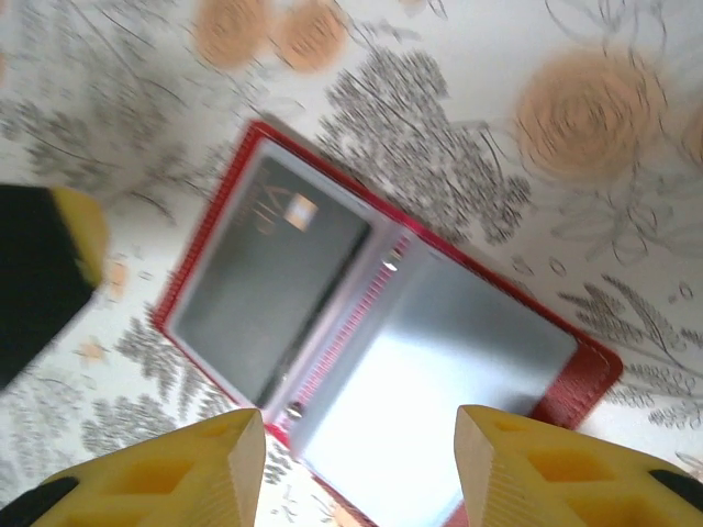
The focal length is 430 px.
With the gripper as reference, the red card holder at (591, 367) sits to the right.
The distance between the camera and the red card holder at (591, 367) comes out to 13 cm.
